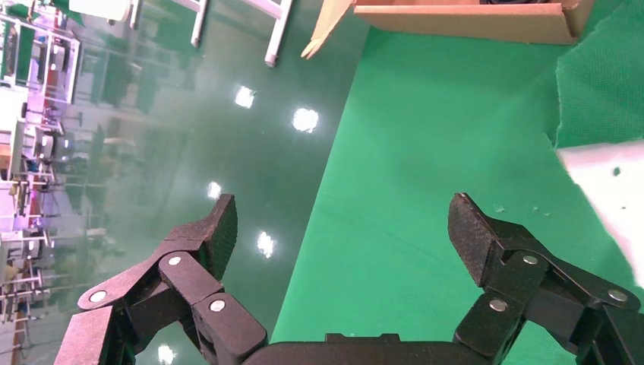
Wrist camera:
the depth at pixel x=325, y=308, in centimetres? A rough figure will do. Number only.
39
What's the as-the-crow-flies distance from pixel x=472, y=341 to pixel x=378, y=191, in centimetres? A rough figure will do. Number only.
27
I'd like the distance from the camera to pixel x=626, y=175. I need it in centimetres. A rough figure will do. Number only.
21
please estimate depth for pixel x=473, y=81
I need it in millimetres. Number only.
278
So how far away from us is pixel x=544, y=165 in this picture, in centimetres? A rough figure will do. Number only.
24
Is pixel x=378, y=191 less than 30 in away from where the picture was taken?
yes
